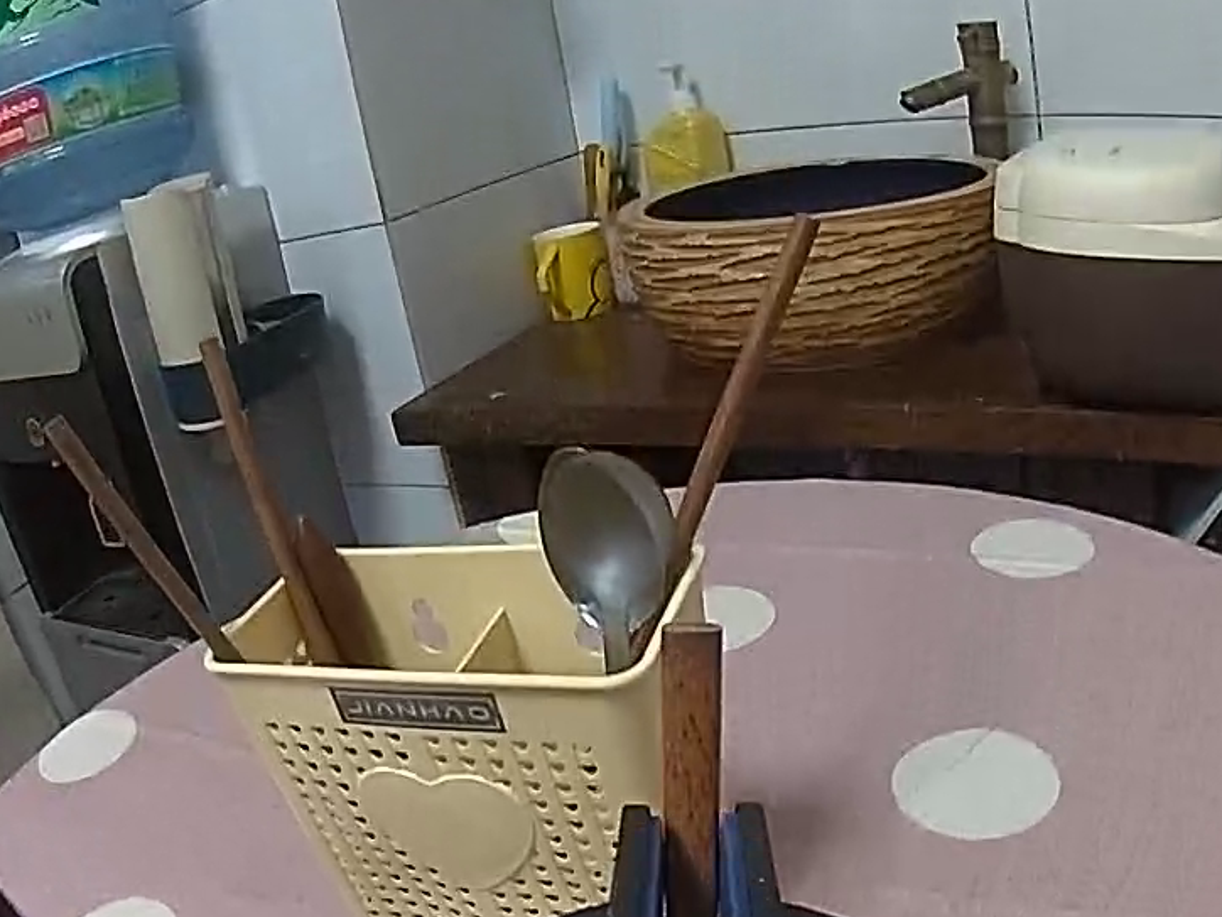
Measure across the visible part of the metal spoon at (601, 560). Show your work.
Physical size ≈ 3.4 cm
Endpoints: (547, 560), (670, 560)
Apparent size = 670 - 547 = 123 px
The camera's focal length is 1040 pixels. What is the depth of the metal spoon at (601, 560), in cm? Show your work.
Distance from the camera = focal length × physical size / apparent size = 1040 × 3.4 / 123 = 28.7 cm
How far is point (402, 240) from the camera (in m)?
1.007
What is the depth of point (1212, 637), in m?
0.467
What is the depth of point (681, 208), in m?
1.038
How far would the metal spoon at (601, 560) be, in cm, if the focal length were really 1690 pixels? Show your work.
Distance from the camera = focal length × physical size / apparent size = 1690 × 3.4 / 123 = 46.7 cm
